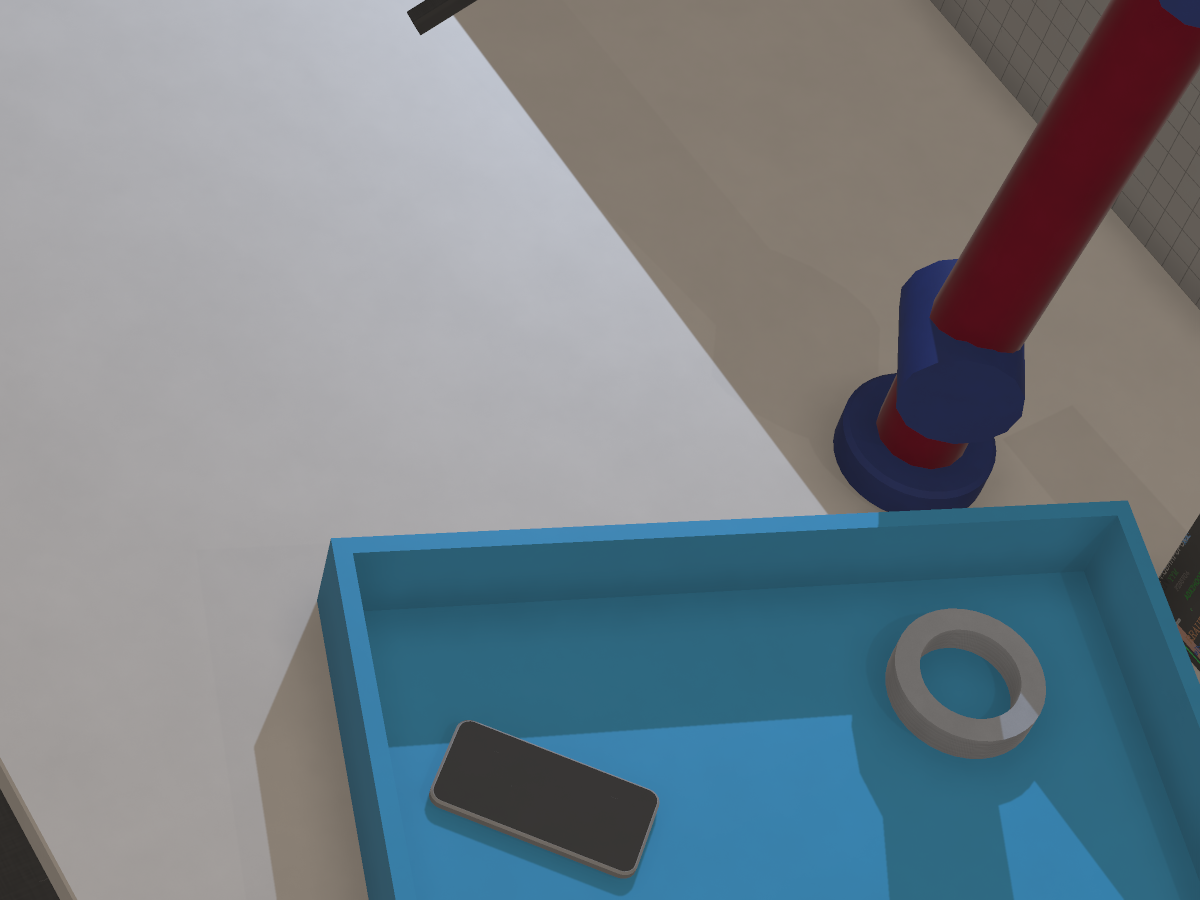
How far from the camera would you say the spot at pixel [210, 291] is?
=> roughly 204 cm
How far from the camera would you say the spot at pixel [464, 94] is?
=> roughly 222 cm
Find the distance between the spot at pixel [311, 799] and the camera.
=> roughly 179 cm
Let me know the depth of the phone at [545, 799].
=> roughly 181 cm
